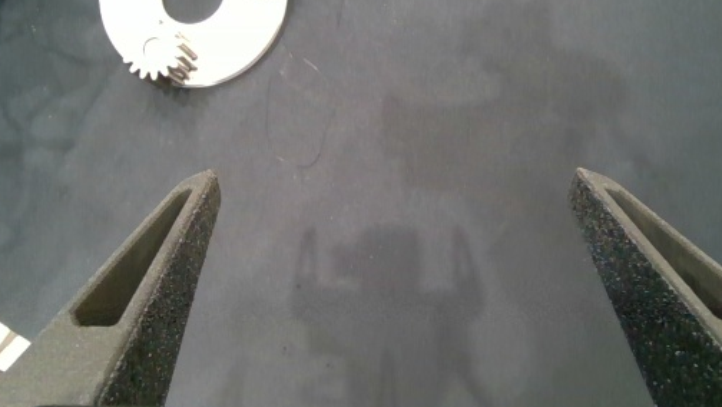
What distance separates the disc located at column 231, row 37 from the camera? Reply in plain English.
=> 12.9 in, roughly.
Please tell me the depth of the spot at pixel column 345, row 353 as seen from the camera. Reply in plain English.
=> It's 12.7 in away.
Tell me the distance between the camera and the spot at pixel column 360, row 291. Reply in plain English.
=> Close to 12.8 in.
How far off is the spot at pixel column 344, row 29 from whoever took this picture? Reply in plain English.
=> That's 13.0 in.
